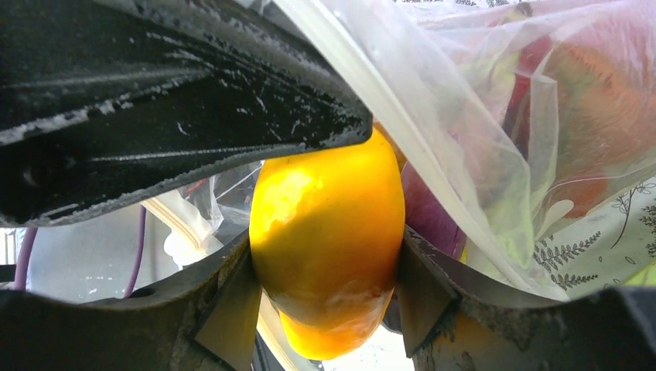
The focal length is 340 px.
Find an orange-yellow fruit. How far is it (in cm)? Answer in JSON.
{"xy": [329, 205], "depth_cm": 9.5}
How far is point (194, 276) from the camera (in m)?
0.086
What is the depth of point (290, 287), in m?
0.104
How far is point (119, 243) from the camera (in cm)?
44.5
